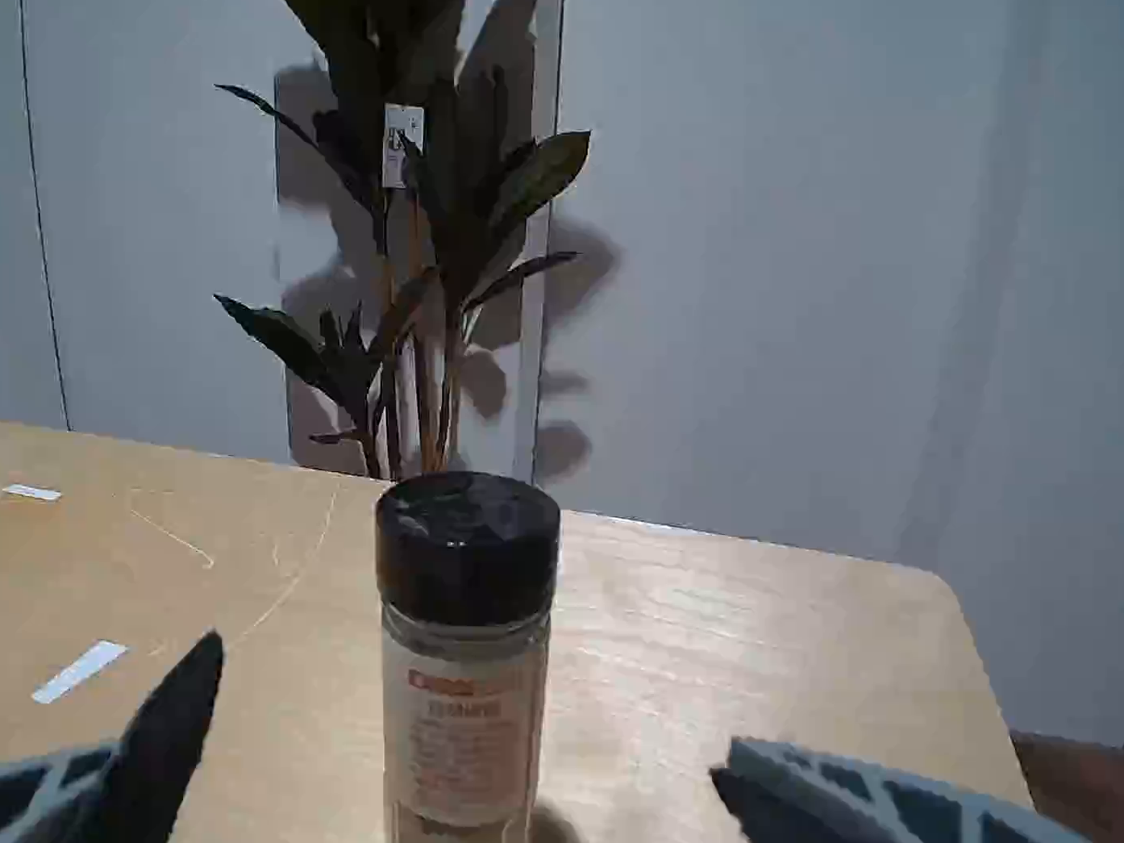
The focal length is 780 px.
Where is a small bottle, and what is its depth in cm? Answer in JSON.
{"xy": [462, 542], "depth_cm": 16.1}
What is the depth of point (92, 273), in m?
1.88
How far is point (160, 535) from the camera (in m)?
0.43
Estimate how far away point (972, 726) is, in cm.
29.0
